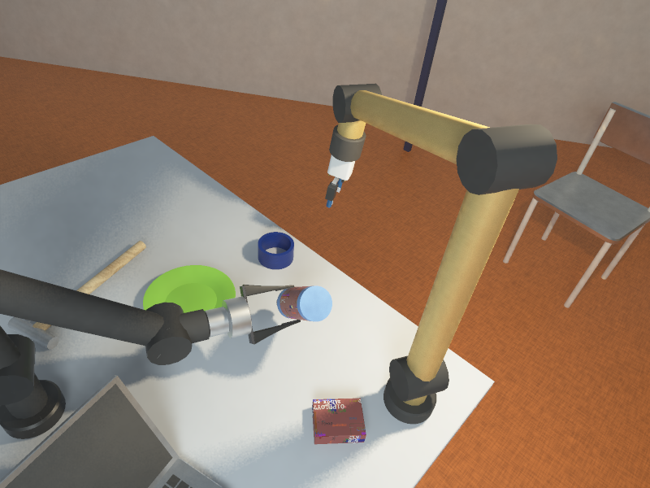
The hammer seen at (88, 287) is how far from the camera? Roughly is fine. Say it as you would aloud.
one hundred two centimetres

The box seen at (338, 421) is how far from the camera? Roughly is fine. Say it as you would aloud.
eighty-three centimetres

The bottle seen at (305, 303) is how far from the camera? Roughly is fine. Say it as you would aloud.
eighty-three centimetres

The surface at (600, 365) is how far from the camera? Roughly is fine. Say it as you would aloud.
two hundred four centimetres

The surface at (335, 237) is how far from the camera? Roughly is fine. Say it as you would aloud.
two hundred fifty-five centimetres

The surface at (317, 307) is how far from the camera? Roughly is fine. Say it as you would aloud.
eighty-four centimetres

Tell which is farther away: the surface at (427, 474) or the surface at (166, 446).
the surface at (427, 474)

Estimate how far from the lens the surface at (413, 388) is. Roughly is fine. Say it as you would aloud.
eighty centimetres

